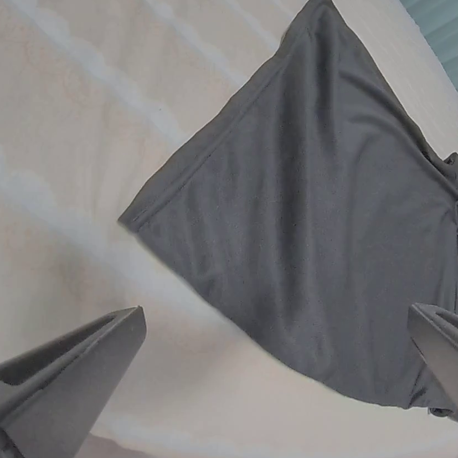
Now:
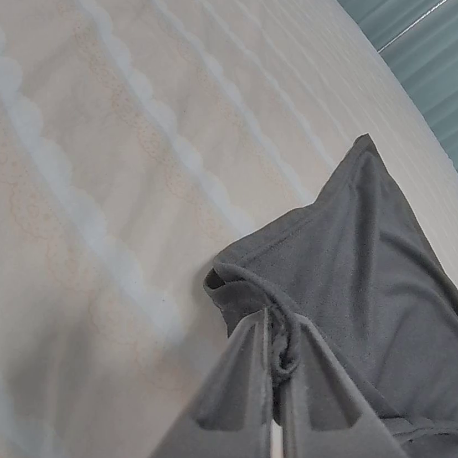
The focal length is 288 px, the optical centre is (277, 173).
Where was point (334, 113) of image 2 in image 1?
out of view
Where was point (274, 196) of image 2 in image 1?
[238, 35]
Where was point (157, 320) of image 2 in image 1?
[158, 124]
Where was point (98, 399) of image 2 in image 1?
[122, 186]
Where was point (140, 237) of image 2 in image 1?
[134, 66]
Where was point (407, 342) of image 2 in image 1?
[373, 161]
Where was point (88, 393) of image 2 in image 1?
[114, 182]
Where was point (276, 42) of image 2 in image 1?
out of view
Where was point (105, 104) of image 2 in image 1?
out of view
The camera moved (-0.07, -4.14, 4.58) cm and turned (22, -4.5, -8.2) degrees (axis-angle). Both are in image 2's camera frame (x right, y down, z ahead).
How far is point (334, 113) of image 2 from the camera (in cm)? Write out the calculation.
In image 1: out of view, so can't triangulate
Depth ≈ 37.6 cm
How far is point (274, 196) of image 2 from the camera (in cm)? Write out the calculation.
In image 1: (238, 35)
Lens distortion: too large to triangulate
Depth ≈ 21.3 cm
